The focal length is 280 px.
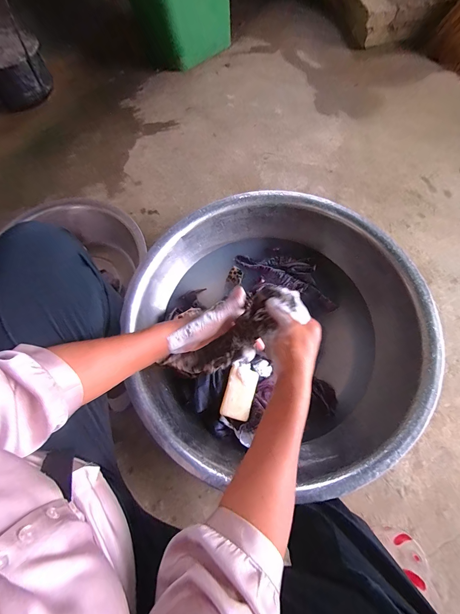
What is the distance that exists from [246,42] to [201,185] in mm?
777

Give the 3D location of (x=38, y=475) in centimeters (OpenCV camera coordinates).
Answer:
(-17.4, 15.3, 25.6)

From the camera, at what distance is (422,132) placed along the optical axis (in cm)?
100.3

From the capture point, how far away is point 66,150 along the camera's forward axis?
1.014 metres

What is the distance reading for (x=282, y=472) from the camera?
1.039 ft

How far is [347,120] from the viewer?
105.5cm

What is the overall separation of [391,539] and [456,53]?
1698 mm

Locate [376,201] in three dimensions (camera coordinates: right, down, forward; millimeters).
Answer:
(481, -344, 920)

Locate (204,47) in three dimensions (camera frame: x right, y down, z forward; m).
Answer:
(-0.104, -1.066, 1.152)

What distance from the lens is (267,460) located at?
32.3 centimetres

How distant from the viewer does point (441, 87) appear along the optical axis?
1095 mm

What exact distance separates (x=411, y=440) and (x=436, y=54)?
1.538 meters

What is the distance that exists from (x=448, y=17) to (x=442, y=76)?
0.211 m

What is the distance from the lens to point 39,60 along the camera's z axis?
1.021 meters

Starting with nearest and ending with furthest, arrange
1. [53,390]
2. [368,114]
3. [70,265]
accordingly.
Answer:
[53,390] → [70,265] → [368,114]

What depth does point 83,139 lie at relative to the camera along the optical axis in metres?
1.036

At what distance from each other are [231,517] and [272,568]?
0.058m

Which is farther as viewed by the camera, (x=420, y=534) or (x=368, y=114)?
(x=368, y=114)

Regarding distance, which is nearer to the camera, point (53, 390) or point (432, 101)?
point (53, 390)

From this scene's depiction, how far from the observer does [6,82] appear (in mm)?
1051

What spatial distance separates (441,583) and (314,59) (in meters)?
1.726

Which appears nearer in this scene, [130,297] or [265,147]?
[130,297]

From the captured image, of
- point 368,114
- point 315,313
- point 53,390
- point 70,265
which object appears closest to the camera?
point 53,390
